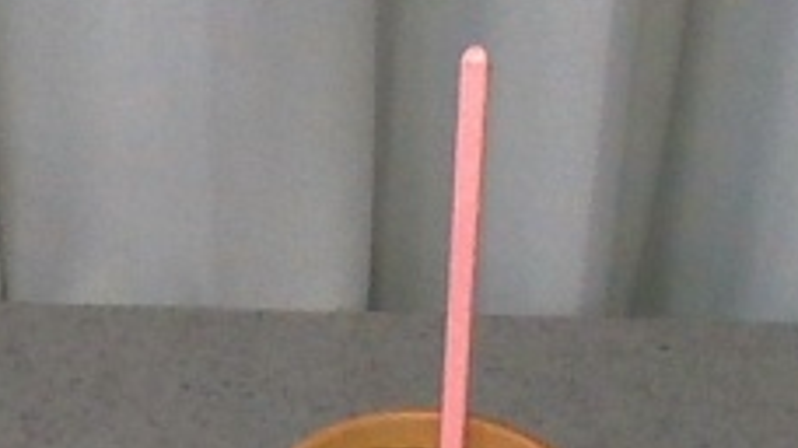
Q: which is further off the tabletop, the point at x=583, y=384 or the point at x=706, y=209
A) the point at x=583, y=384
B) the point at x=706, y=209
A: B) the point at x=706, y=209
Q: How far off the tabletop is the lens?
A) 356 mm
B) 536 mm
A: A) 356 mm
